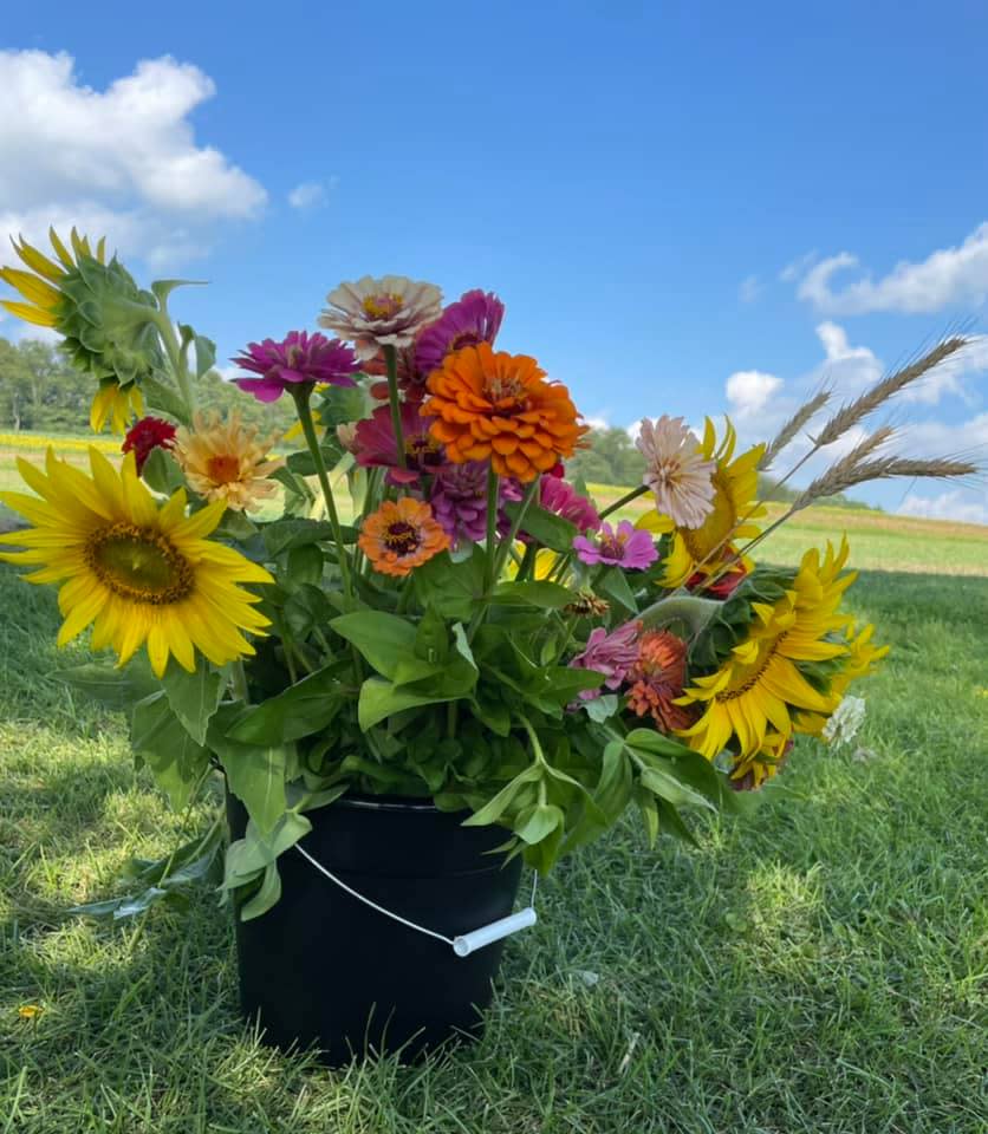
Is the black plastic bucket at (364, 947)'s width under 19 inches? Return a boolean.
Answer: true
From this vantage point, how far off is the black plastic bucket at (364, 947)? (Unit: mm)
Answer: 1222 millimetres
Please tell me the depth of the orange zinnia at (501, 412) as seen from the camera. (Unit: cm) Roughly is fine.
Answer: 98 centimetres
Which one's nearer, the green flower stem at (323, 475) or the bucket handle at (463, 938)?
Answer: the green flower stem
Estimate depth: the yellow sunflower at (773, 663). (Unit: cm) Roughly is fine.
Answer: 116 centimetres
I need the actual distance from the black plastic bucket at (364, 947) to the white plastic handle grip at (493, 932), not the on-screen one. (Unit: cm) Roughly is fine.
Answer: 11 centimetres
